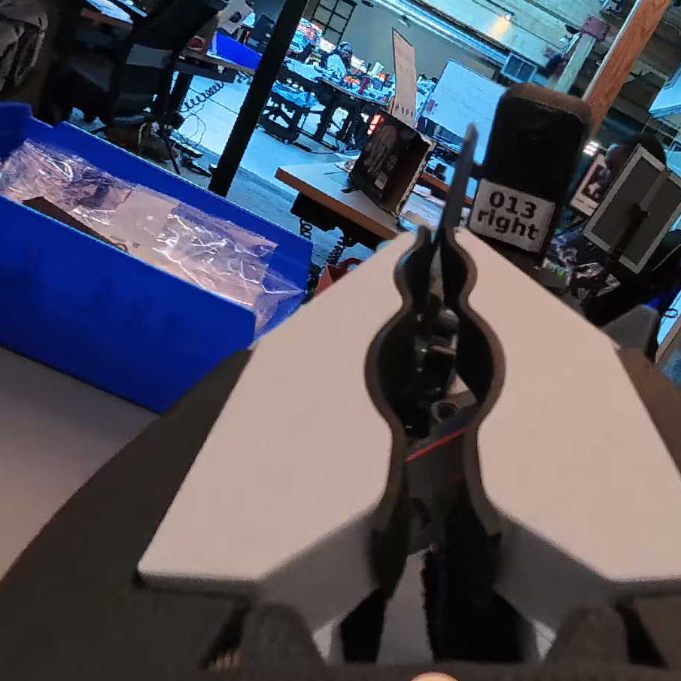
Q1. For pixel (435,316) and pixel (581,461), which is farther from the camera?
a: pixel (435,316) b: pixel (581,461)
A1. a

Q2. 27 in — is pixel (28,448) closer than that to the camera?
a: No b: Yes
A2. b

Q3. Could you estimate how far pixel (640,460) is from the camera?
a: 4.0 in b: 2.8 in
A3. b

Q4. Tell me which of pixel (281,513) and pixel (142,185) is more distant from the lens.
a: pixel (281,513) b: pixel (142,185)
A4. b

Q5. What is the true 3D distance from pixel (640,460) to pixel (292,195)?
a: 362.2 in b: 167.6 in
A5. b

